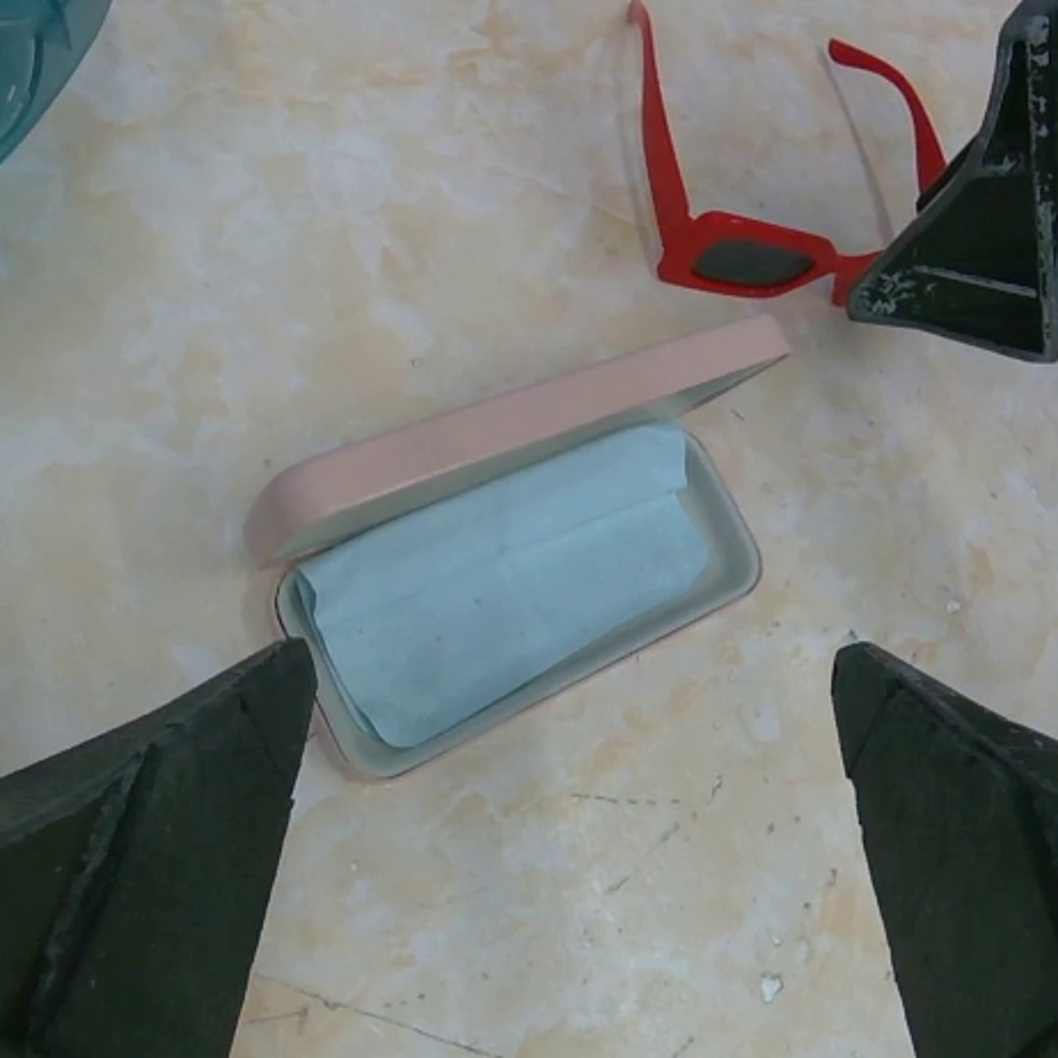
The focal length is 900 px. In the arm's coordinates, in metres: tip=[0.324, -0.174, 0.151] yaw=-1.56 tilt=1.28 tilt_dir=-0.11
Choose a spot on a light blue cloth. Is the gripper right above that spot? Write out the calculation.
Light blue cloth: at (436, 612)
Going straight down, the gripper lands at: (420, 777)
Gap right in the image ~ 0.001 m
Gap up in the image ~ 0.050 m
Image right, in the arm's axes = (cos(yaw), sin(yaw)) = (cos(-1.56), sin(-1.56)) = (0.011, -1.000)
Image up, in the arm's axes = (-sin(yaw), cos(yaw)) = (1.000, 0.011)
Move = gap right * image right + gap up * image up = 0.001 * (0.011, -1.000) + 0.050 * (1.000, 0.011) = (0.050, 0.000) m
New position = tip + move = (0.324, -0.174) + (0.050, 0.000) = (0.374, -0.174) m
Distance to move = sqrt(0.050**2 + 0.000**2) = 0.050 m
Lined up (within 0.02 m)? 0.050 >= 0.02, so no
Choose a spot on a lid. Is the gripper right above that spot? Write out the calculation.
Lid: at (356, 486)
Going straight down, the gripper lands at: (420, 777)
Gap right in the image ~ -0.034 m
Gap up in the image ~ 0.050 m
Image right, in the arm's axes = (cos(yaw), sin(yaw)) = (cos(-1.56), sin(-1.56)) = (0.011, -1.000)
Image up, in the arm's axes = (-sin(yaw), cos(yaw)) = (1.000, 0.011)
Move = gap right * image right + gap up * image up = -0.034 * (0.011, -1.000) + 0.050 * (1.000, 0.011) = (0.050, 0.035) m
New position = tip + move = (0.324, -0.174) + (0.050, 0.035) = (0.374, -0.139) m
Distance to move = sqrt(0.050**2 + 0.035**2) = 0.061 m
Lined up (within 0.02 m)? 0.061 >= 0.02, so no
